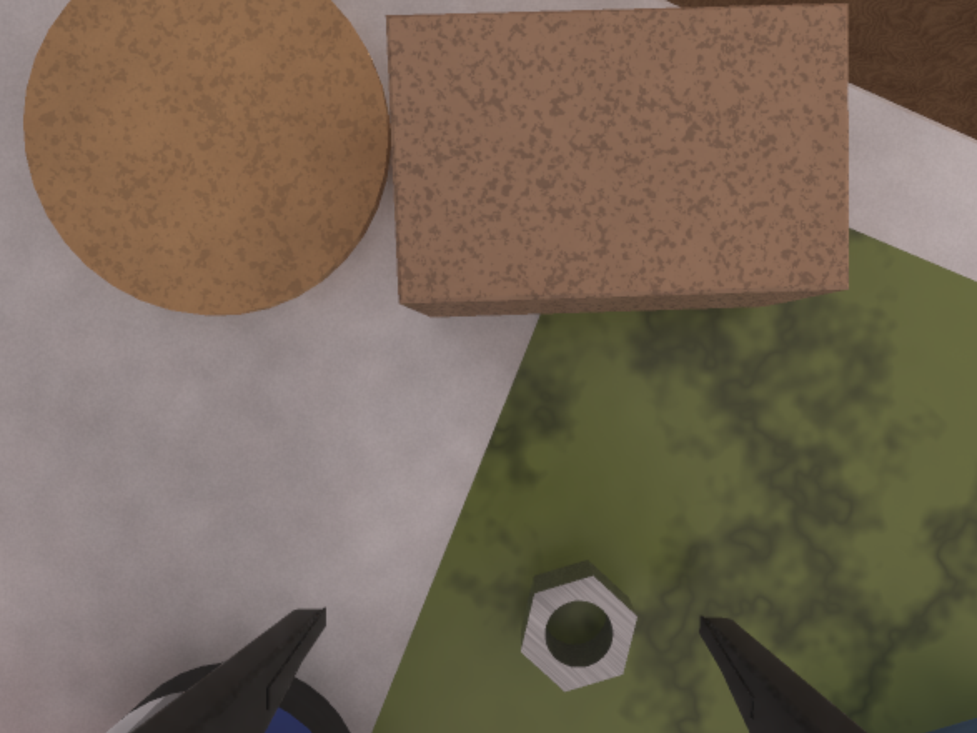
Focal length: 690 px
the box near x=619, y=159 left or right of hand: Right
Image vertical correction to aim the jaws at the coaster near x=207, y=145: Up
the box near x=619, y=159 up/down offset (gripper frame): 9.9 cm up
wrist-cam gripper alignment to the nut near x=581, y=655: 1.7 cm to the right, 1.4 cm down
